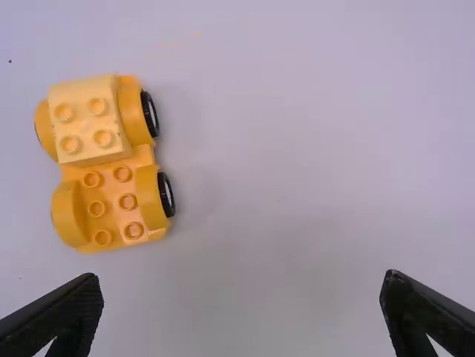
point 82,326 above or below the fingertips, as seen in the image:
Below.
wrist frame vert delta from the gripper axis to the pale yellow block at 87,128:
Up 3.4 cm.
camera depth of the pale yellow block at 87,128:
14.2 cm.
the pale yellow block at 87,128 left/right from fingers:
Left 7.5 cm.
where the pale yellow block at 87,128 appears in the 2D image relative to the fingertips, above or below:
Above.
